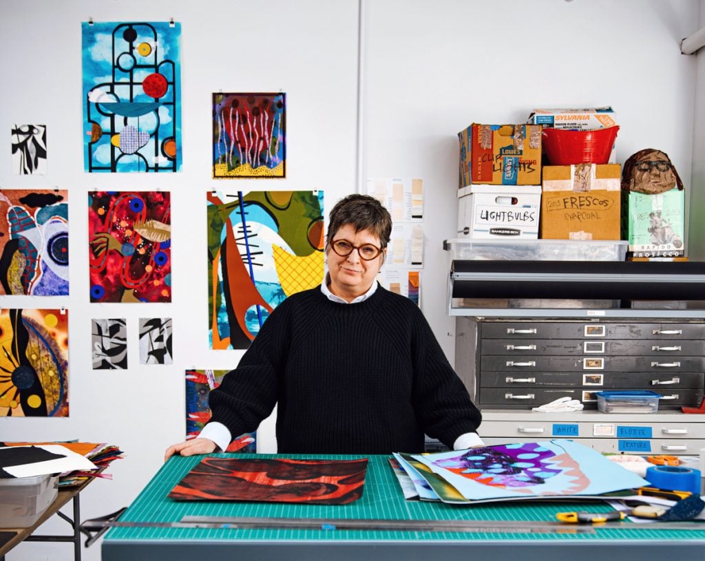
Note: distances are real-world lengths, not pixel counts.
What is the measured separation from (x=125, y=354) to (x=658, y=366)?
2.49 m

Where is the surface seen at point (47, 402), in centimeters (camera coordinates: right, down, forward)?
(-152, 61, 311)

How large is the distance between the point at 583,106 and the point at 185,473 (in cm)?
265

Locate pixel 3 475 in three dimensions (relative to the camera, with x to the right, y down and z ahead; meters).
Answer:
(-0.86, 0.48, 1.53)

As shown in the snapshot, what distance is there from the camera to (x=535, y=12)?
9.98 ft

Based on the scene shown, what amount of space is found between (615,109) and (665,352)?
1.21 m

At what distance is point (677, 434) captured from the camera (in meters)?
2.64

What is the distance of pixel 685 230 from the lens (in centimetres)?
310

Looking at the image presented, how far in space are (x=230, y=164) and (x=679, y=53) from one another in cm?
226

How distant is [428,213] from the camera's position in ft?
10.2

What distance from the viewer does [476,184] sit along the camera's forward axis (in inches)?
107

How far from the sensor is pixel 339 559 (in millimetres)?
917

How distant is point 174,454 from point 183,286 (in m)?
1.81

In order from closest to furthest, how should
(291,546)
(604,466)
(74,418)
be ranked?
(291,546), (604,466), (74,418)

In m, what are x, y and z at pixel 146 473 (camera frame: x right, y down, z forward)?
(-1.03, 0.96, 3.11)

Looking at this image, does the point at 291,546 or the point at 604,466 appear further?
the point at 604,466

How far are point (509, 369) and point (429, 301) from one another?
588mm

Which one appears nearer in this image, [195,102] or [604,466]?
[604,466]

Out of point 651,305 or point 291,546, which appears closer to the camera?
point 291,546

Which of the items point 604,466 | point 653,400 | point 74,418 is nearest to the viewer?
point 604,466

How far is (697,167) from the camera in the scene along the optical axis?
9.89ft

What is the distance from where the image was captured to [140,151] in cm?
307

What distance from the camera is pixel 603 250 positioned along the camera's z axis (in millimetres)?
2732
